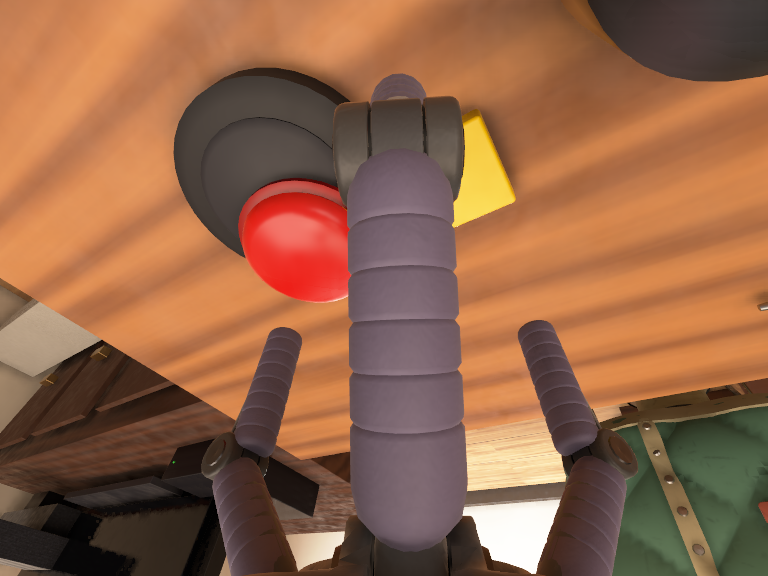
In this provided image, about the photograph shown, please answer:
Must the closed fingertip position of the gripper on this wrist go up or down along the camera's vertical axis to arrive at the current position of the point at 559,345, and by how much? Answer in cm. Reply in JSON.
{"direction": "down", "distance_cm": 2.5}

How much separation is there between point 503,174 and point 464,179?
0.062ft

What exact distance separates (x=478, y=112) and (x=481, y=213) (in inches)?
1.99

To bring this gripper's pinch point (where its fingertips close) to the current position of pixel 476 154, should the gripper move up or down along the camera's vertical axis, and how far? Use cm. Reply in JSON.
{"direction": "up", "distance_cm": 6.0}

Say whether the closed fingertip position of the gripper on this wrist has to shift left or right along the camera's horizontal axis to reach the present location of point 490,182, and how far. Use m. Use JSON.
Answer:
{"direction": "right", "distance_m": 0.046}

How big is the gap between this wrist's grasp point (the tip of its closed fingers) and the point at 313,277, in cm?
8.5

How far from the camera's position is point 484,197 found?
0.193 meters

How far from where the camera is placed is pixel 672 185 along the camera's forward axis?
0.191 metres

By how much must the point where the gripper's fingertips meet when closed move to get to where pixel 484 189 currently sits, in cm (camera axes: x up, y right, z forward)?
(4.6, 4.3, 5.7)

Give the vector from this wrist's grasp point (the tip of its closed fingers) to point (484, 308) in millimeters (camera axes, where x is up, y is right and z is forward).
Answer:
(-18, 64, 133)

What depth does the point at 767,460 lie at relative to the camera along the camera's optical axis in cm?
38.4

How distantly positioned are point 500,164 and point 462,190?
0.022 m

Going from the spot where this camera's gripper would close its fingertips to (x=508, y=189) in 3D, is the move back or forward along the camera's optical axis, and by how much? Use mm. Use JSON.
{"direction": "forward", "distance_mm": 56}

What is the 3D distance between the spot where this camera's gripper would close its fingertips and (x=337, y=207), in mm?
68

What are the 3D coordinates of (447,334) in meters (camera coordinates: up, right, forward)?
(-0.005, 0.007, 0.042)

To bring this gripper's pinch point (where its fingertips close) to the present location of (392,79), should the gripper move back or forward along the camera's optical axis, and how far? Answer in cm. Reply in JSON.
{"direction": "back", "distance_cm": 4.9}

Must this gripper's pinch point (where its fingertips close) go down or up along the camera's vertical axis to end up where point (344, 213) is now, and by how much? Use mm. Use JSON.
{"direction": "up", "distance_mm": 33}

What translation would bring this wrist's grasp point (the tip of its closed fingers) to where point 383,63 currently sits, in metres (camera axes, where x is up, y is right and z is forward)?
(0.096, -0.008, 0.034)

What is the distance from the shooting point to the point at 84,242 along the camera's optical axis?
0.263 m

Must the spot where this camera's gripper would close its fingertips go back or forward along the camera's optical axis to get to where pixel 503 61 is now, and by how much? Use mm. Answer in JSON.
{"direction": "forward", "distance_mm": 29}
